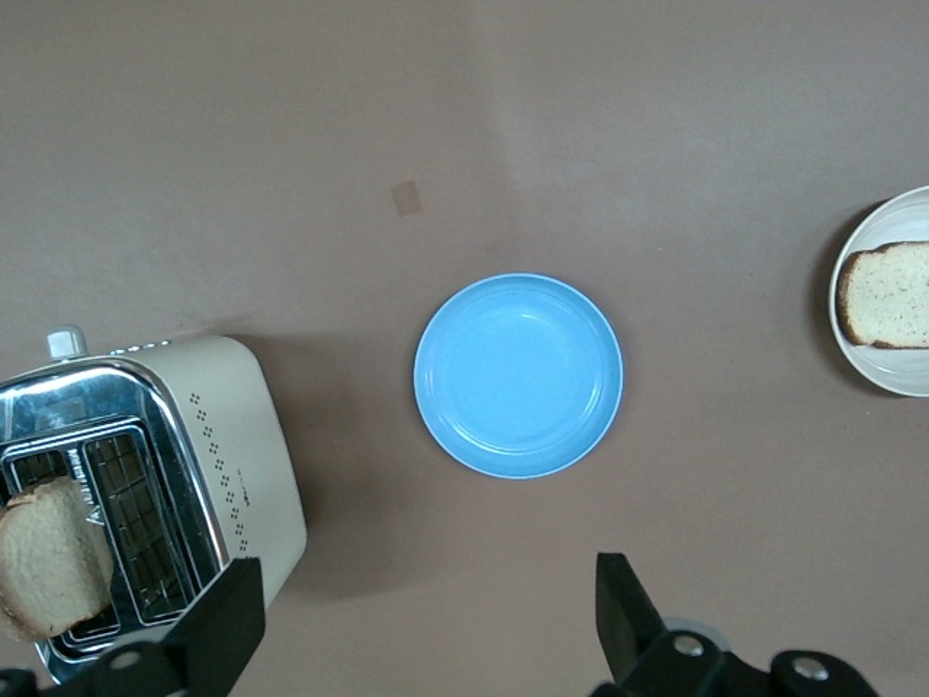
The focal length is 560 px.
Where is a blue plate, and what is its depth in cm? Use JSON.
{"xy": [518, 376], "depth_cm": 54.9}
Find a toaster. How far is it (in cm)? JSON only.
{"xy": [218, 466], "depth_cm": 41.6}
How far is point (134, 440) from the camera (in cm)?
38.3
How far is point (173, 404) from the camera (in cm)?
38.6
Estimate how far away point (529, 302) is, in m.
0.536
